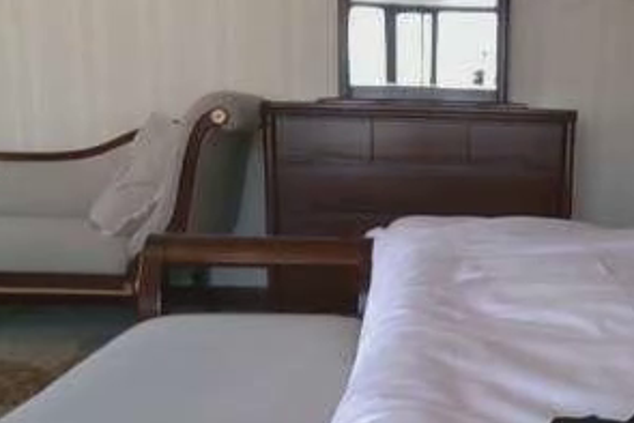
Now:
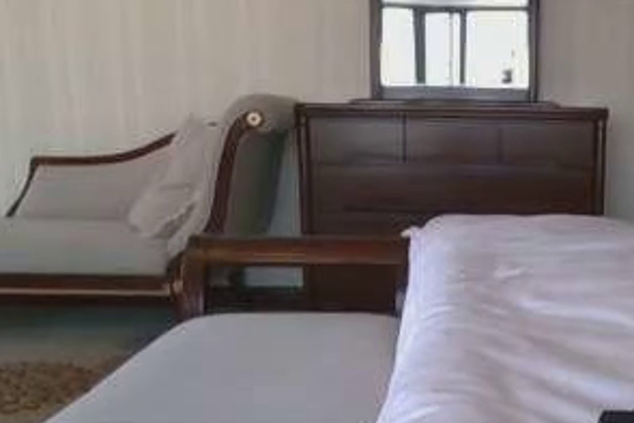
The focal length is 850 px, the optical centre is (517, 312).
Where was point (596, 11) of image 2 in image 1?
[566, 14]
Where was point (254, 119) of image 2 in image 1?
[219, 116]
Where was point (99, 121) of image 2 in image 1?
[61, 117]
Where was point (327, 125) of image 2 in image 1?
[294, 124]
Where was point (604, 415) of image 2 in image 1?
[555, 422]
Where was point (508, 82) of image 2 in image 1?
[478, 83]
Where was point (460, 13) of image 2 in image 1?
[431, 14]
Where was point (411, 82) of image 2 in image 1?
[380, 82]
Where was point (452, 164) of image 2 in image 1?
[420, 164]
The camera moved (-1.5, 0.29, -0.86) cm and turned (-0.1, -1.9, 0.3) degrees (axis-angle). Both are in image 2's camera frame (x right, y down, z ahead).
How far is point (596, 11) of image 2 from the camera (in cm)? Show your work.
Same point in image 1: (566, 14)
Lens distortion: small
Without the rotation = (566, 14) rotated by (0.1, 1.9, -0.3) degrees = (593, 11)
Shift in x = 593 - 596 = -3 px, too small to triangulate
Depth by eye ≈ 356.3 cm
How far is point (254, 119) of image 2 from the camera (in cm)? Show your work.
Same point in image 1: (219, 116)
Lens distortion: small
Without the rotation = (219, 116) rotated by (0.1, 1.9, -0.3) degrees = (249, 118)
Shift in x = 249 - 254 = -5 px, too small to triangulate
Depth by eye ≈ 285.6 cm
